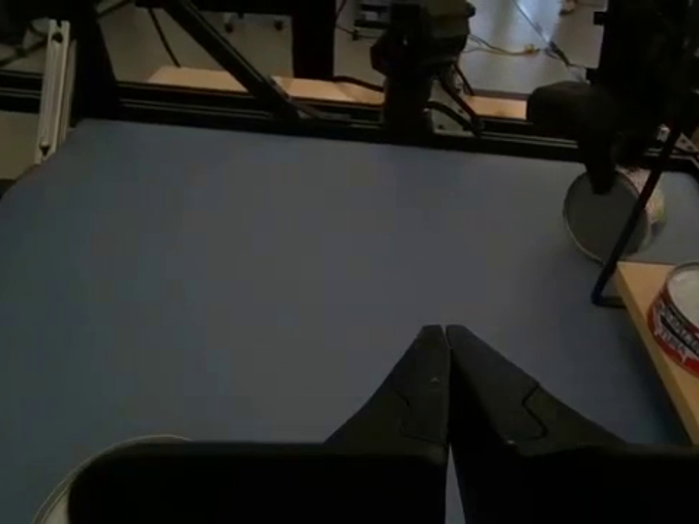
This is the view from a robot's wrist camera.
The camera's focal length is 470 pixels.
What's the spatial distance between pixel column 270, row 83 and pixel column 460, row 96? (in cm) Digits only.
23.5

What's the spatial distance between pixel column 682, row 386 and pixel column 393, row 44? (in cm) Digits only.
42.5

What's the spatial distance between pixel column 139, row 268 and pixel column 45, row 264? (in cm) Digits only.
7.1

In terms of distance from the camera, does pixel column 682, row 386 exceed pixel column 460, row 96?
No.

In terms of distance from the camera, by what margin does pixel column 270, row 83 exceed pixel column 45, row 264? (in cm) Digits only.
15.5

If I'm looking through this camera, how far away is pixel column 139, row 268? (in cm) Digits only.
39.8

